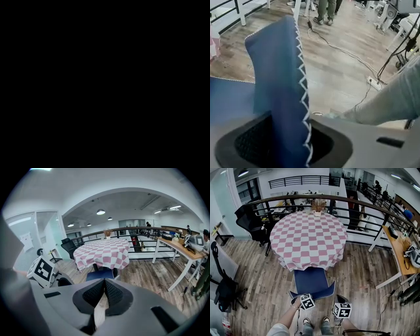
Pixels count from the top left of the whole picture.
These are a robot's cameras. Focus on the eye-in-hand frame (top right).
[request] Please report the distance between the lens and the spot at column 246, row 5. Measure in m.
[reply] The spot at column 246, row 5 is at a depth of 1.356 m.
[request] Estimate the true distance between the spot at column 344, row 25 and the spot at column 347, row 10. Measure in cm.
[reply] The vector from the spot at column 344, row 25 to the spot at column 347, row 10 has a length of 129.4 cm.
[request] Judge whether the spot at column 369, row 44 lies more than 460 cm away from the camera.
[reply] No
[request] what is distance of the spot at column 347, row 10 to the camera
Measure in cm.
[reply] In this image, the depth of the spot at column 347, row 10 is roughly 275.1 cm.
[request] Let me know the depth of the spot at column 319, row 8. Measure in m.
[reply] From where the picture was taken, the spot at column 319, row 8 is about 1.539 m away.
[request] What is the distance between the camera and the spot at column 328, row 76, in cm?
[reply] From the viewpoint of this photo, the spot at column 328, row 76 is 118.3 cm away.
